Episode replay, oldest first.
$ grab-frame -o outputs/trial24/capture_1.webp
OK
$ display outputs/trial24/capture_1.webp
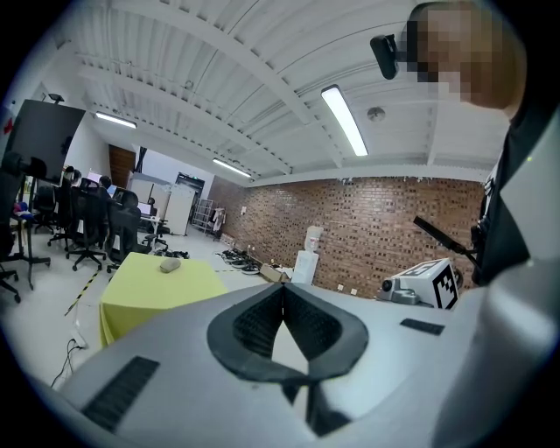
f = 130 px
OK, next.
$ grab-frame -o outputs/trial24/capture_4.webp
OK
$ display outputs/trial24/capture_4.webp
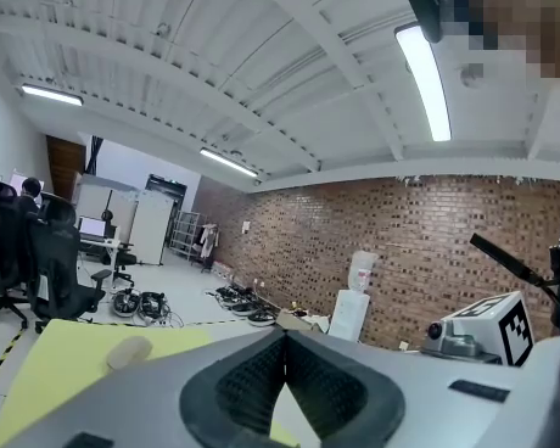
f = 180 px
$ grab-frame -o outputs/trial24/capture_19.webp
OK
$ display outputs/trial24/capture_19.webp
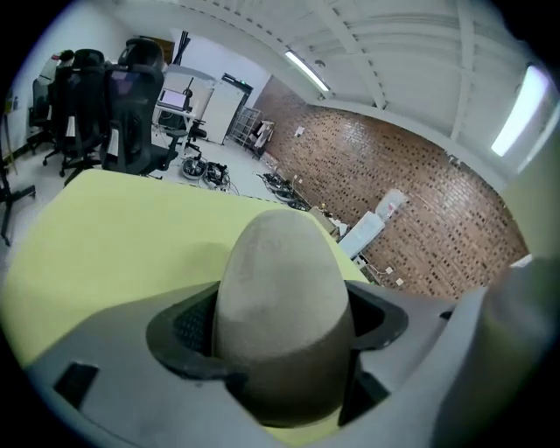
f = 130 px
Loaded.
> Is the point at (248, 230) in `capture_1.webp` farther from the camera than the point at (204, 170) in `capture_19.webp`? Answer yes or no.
Yes.
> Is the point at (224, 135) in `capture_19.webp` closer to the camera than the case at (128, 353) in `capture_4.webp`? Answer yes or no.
No.
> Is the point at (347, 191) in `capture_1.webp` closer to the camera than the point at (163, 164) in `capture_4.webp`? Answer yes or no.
Yes.
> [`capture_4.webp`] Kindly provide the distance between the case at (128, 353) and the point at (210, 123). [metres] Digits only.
3.37
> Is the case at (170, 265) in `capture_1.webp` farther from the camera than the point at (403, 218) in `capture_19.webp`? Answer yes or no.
No.
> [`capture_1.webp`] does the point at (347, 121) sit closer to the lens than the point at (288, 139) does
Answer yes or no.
Yes.
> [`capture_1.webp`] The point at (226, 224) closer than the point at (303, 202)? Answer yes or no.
No.
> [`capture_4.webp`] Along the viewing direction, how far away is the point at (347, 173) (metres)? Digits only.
2.85
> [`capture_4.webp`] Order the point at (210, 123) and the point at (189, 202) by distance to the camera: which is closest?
point at (210, 123)
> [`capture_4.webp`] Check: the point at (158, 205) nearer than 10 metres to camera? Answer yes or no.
Yes.
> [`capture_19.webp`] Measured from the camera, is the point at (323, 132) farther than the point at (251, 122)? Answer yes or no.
No.
